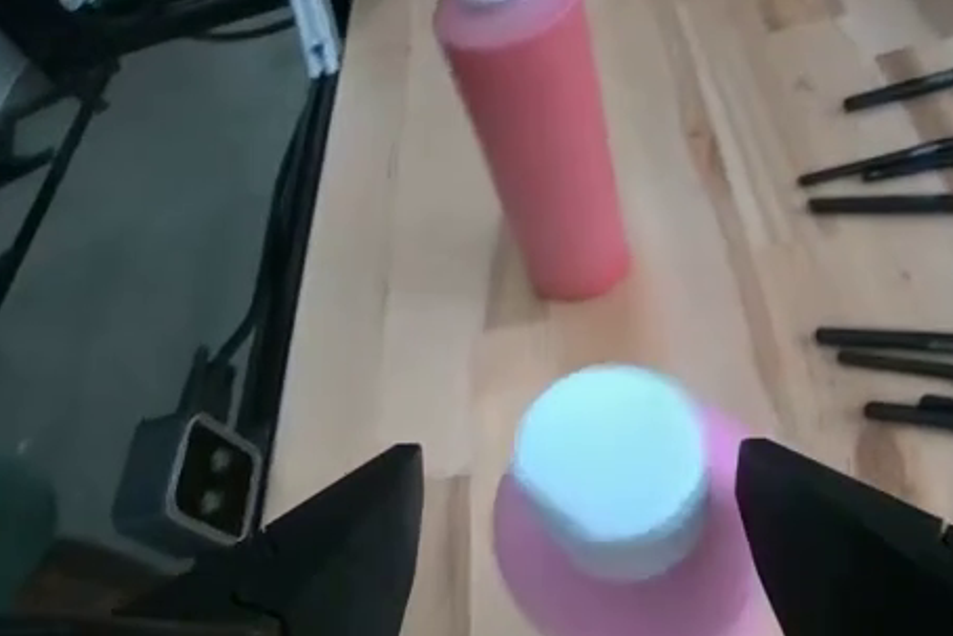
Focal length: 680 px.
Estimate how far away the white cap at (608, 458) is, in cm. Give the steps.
Actual size ≈ 3.6 cm
Edges: (608, 366), (608, 578)
Size in the image = 578 − 366 = 212 px
Distance from the camera = focal length × actual size / size in the image = 680 × 3.6 / 212 = 11.5 cm
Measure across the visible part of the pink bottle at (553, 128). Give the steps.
Actual size ≈ 4.5 cm
Edges: (480, 142), (602, 120)
Size in the image = √((602 − 480)² + (142 − 120)²) = 124 px
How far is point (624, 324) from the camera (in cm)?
30.4
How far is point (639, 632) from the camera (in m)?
0.12
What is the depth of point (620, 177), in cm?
35.5
